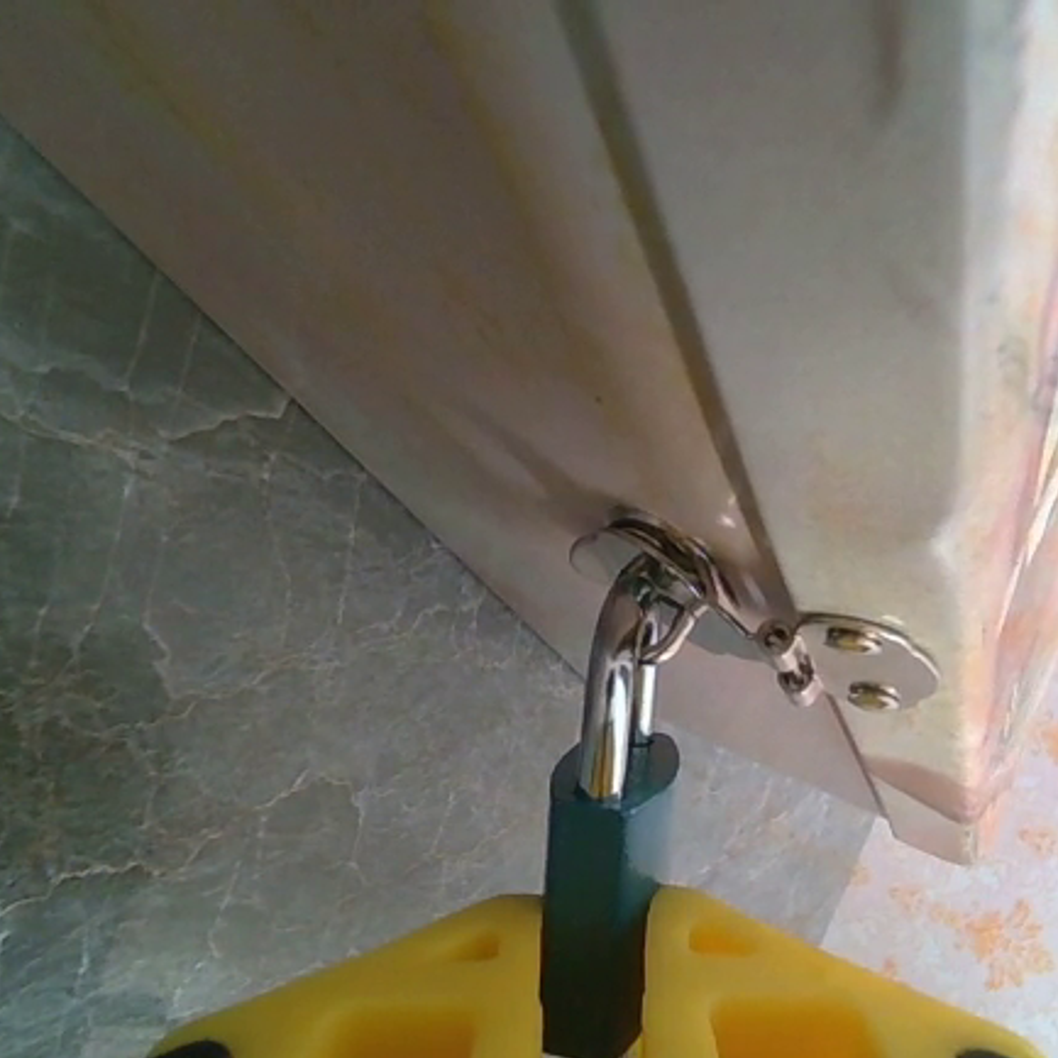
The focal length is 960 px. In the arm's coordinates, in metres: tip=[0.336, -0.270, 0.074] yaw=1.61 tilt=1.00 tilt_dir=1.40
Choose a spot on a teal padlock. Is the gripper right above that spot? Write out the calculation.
Teal padlock: pixel (602, 880)
Where the gripper would land: (185, 713)
Offset right in the image: about -0.001 m
Offset up in the image: about 0.014 m, ignoring height (the point only appears below the landing spot because of the viewpoint)
Image right, in the arm's axes = (cos(yaw), sin(yaw)) = (cos(1.61), sin(1.61)) = (-0.039, 0.999)
Image up, in the arm's axes = (-sin(yaw), cos(yaw)) = (-0.999, -0.039)
Move = offset right * image right + offset up * image up = -0.001 * (-0.039, 0.999) + 0.014 * (-0.999, -0.039) = (-0.014, -0.002) m
Goal = tip + move = (0.336, -0.270) + (-0.014, -0.002) = (0.322, -0.272) m
Distance to move = sqrt((-0.014)^2 + (-0.002)^2) = 0.014 m
Lined up (within 0.02 m)? 0.014 < 0.02, so yes
